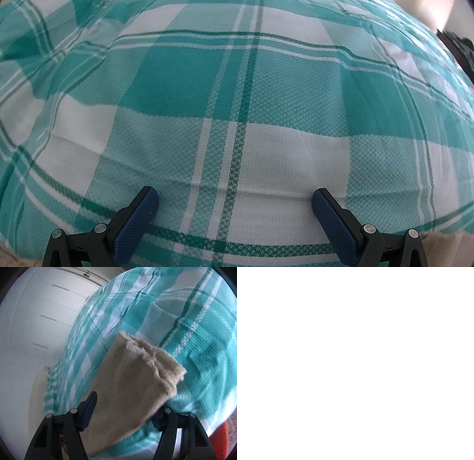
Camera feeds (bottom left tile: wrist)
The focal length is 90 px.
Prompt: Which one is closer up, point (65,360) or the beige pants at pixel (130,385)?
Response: beige pants at pixel (130,385)

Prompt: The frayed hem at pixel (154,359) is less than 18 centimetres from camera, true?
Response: Yes

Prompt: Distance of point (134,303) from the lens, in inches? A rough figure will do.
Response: 7

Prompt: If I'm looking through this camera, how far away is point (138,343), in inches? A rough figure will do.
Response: 5

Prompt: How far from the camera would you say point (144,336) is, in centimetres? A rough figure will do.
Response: 13

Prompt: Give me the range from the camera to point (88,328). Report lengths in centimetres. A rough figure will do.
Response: 42

